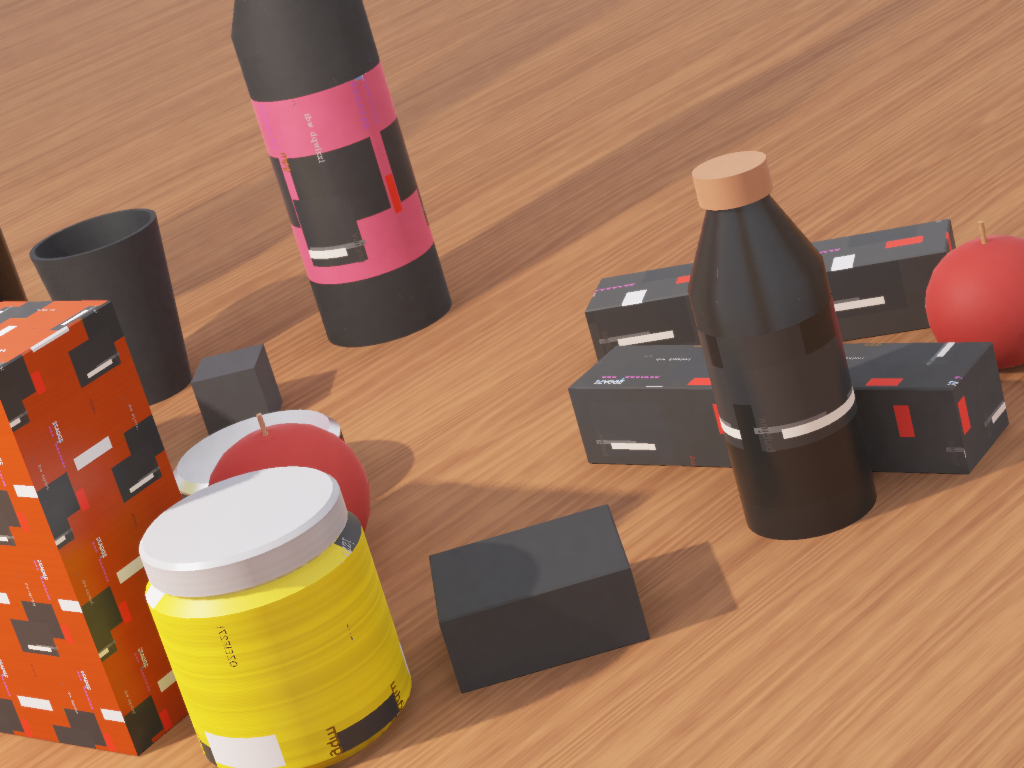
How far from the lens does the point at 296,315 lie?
1.33 metres

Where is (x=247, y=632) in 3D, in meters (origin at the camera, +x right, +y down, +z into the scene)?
(-0.096, 0.091, 0.792)

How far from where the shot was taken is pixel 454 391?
1143 mm

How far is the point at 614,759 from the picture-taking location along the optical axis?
0.77 metres

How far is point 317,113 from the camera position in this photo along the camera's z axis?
3.911ft

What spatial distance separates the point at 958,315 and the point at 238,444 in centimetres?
32.5

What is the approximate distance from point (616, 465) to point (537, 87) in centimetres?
74.1

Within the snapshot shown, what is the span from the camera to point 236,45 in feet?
3.94

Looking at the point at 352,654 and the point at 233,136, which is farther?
the point at 233,136

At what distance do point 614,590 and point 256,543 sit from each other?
0.464ft

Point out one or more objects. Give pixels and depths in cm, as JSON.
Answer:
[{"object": "jar", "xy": [274, 620], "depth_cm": 79.1}, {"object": "cup", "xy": [123, 283], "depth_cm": 121.7}]

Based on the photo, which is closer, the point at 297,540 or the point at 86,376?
the point at 297,540

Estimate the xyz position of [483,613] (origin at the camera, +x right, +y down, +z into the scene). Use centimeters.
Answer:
(-1.1, 8.8, 83.3)

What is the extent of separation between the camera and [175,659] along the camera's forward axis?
2.676ft

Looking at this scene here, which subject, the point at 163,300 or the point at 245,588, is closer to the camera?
the point at 245,588

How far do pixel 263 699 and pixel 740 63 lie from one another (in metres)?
0.91

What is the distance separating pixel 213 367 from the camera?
46.08 inches

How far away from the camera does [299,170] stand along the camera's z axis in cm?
120.9
